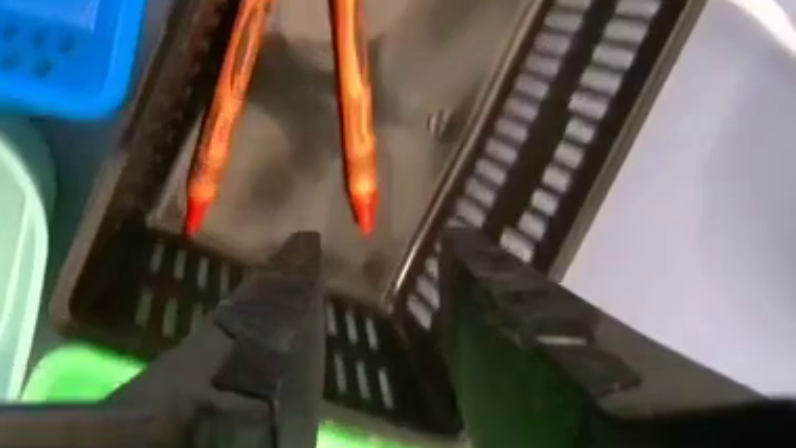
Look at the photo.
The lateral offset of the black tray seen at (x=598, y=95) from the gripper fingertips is 0.063 metres right.
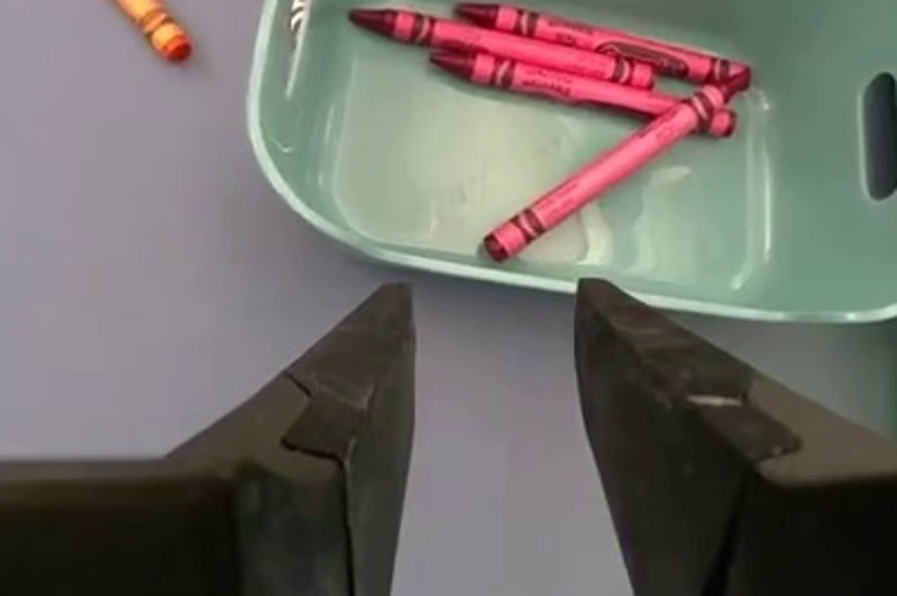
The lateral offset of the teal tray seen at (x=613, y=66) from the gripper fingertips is 0.043 metres right.
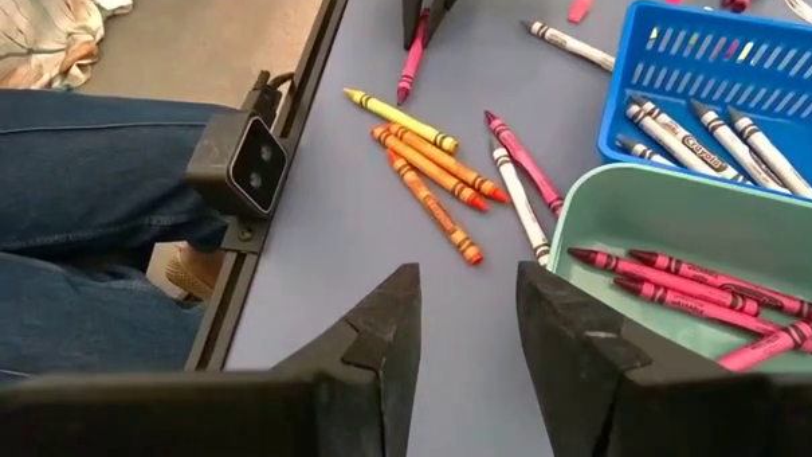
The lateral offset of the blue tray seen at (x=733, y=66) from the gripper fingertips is 0.165 metres right.
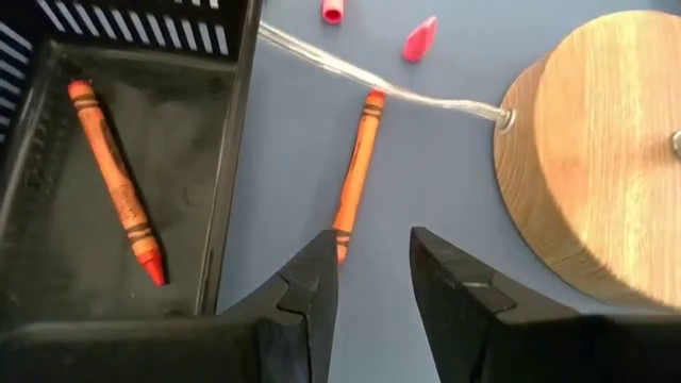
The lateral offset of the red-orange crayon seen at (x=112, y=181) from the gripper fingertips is 0.103 metres left.
